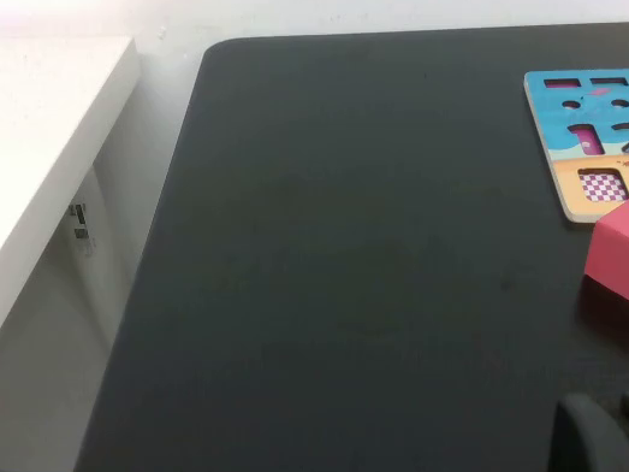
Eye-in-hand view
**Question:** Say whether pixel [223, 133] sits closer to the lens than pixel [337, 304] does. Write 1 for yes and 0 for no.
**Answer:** 0

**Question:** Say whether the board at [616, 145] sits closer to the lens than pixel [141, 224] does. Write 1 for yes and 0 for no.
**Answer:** 1

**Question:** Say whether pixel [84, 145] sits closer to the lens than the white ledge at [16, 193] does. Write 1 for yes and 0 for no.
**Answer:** 0

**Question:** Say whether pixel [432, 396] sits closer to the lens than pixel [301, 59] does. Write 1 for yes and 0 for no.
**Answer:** 1

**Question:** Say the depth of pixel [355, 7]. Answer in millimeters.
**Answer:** 661 millimetres

